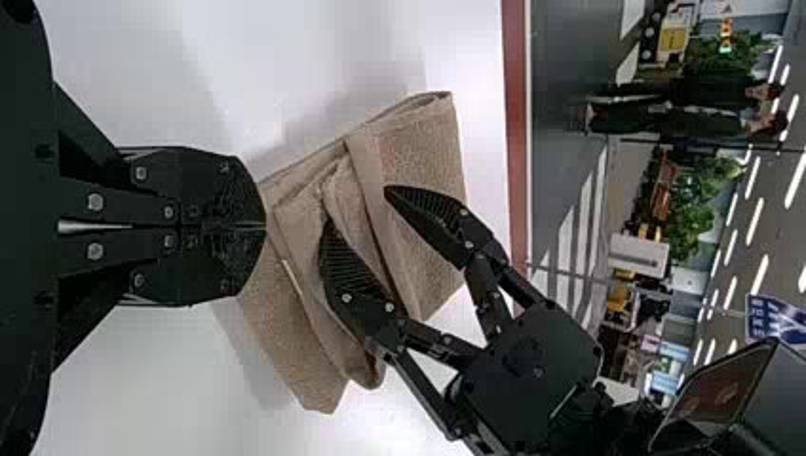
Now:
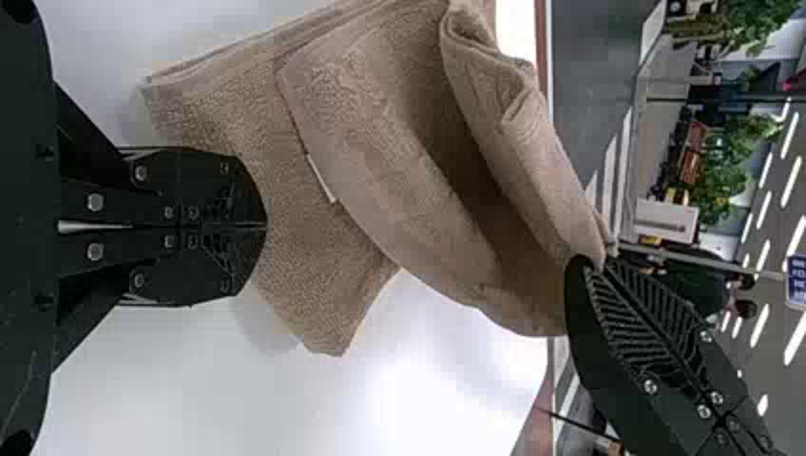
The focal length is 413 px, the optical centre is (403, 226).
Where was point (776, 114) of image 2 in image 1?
[740, 157]
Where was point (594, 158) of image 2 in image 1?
[570, 196]
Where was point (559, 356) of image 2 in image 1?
hidden
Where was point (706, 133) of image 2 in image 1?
[676, 172]
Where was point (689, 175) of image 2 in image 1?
[661, 212]
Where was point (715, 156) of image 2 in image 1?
[685, 194]
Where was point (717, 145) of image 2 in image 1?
[687, 183]
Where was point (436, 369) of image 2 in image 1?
[408, 413]
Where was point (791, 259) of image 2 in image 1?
[751, 298]
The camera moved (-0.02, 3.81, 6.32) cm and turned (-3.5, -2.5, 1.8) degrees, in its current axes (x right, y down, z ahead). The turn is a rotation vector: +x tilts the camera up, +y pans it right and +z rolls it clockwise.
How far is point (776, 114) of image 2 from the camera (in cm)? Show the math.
Match in image 1: (740, 157)
Lens distortion: small
Without the rotation = (740, 157) rotated by (3.5, 2.5, -1.8) degrees = (773, 116)
Parallax in x = 773 - 776 = -3 px, too small to triangulate
Estimated depth ~ 894.8 cm
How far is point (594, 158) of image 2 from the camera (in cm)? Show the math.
Match in image 1: (570, 196)
Lens distortion: small
Without the rotation = (570, 196) rotated by (3.5, 2.5, -1.8) degrees = (591, 164)
Parallax in y = 164 - 158 = 6 px, too small to triangulate
Estimated depth ~ 436.0 cm
